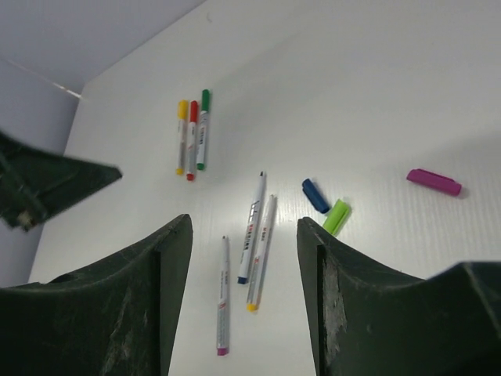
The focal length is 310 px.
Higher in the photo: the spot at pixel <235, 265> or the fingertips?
the fingertips
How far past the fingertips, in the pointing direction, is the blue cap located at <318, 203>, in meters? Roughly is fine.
0.11 meters
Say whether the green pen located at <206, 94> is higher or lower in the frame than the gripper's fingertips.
higher
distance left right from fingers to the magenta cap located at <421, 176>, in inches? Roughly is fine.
right 6 inches
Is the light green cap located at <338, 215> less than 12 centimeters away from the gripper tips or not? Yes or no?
no
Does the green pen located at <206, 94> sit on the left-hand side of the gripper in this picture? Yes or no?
yes
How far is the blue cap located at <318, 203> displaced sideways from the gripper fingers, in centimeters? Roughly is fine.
right 7 centimeters
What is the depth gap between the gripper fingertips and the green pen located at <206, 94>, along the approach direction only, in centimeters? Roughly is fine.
35 centimeters
